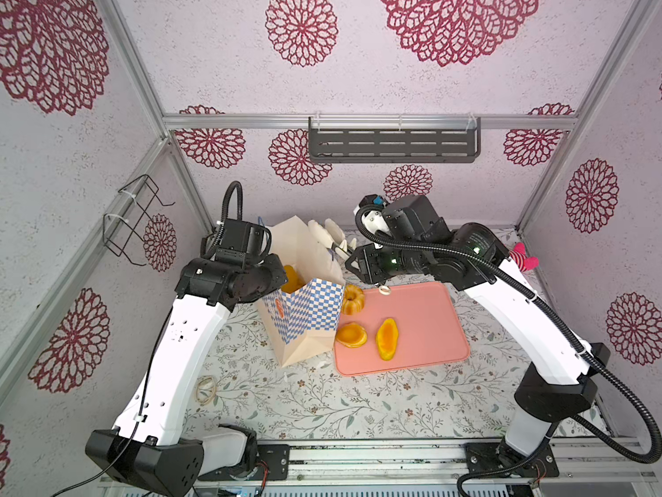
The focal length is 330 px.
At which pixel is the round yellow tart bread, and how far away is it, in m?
(352, 335), 0.907 m
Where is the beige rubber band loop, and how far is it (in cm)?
(198, 382), 85.8 cm
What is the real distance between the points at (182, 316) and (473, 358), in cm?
76.5
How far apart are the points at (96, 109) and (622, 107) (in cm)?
123.5
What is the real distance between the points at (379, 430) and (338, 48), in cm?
94.4
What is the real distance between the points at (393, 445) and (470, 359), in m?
0.311
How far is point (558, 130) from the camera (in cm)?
99.4
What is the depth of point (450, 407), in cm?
83.7
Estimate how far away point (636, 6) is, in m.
0.746
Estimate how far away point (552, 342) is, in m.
0.426
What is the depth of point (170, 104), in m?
0.925
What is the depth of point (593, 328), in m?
0.924
